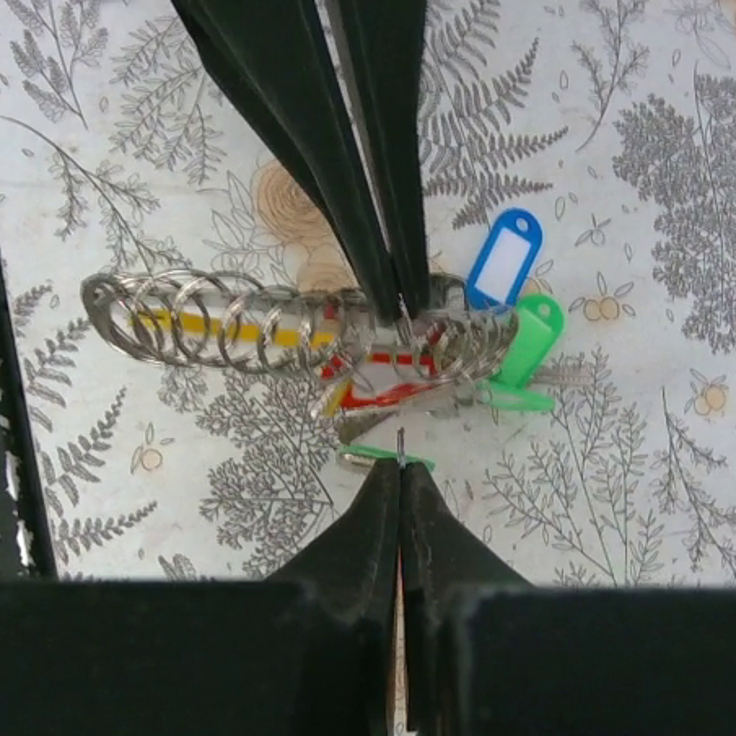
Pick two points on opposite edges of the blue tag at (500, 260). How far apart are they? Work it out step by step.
Physical size ≈ 2.2 cm
Endpoints: (480, 251), (528, 272)
Size in the image = √((528 − 480)² + (272 − 251)²) = 52 px
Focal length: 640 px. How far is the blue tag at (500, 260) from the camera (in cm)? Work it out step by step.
Distance from the camera = focal length × physical size ÷ size in the image = 640 × 2.2 ÷ 52 = 27.1 cm
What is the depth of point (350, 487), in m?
0.242
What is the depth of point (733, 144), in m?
0.292
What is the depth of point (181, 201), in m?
0.244
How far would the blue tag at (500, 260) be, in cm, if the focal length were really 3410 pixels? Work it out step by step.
Distance from the camera = focal length × physical size ÷ size in the image = 3410 × 2.2 ÷ 52 = 144.3 cm
